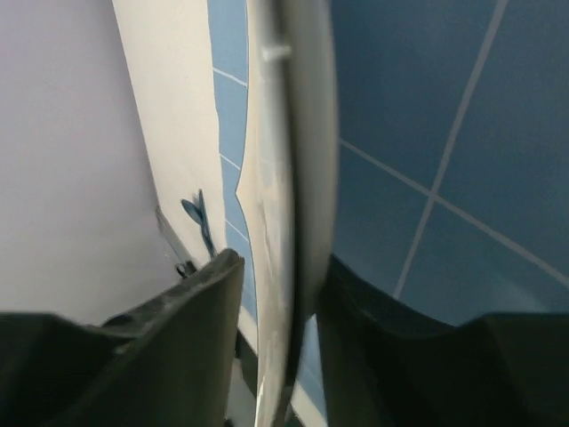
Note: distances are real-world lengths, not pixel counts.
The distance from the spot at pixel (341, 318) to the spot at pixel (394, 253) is 11.7 cm.
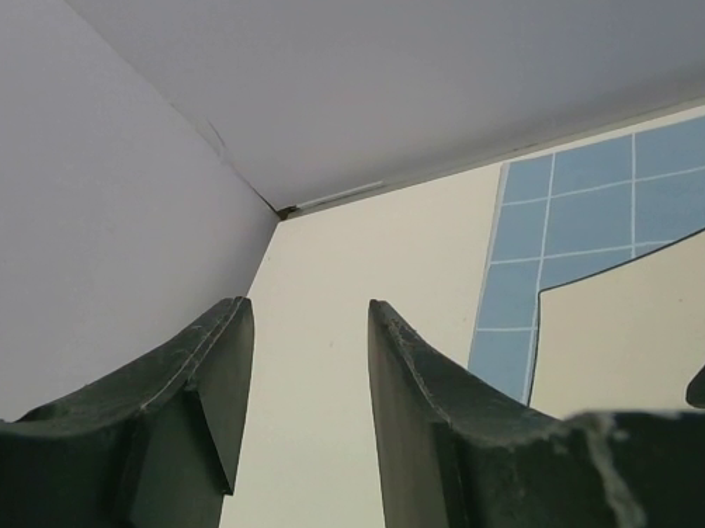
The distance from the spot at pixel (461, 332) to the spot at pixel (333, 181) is 37.7 cm.
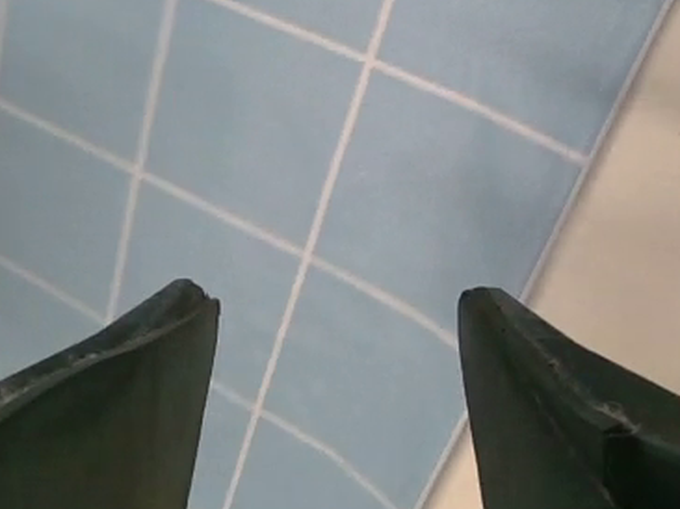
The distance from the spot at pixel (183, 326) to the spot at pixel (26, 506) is 6.0 cm.
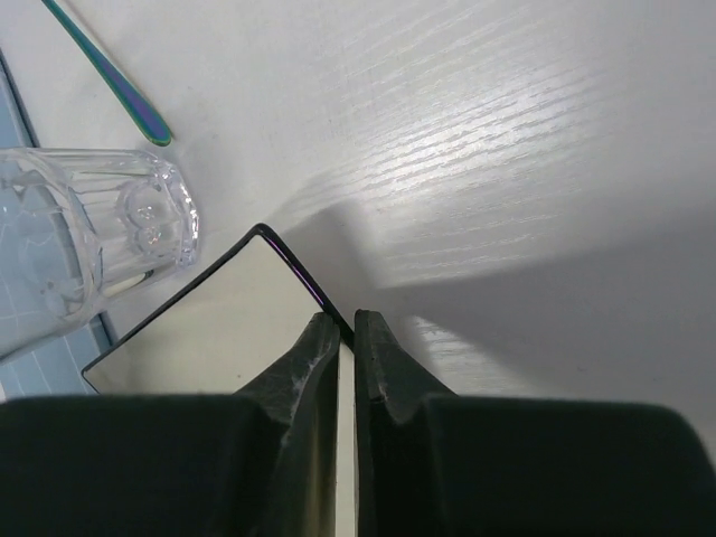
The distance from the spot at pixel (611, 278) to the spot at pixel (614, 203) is 2.0 cm.
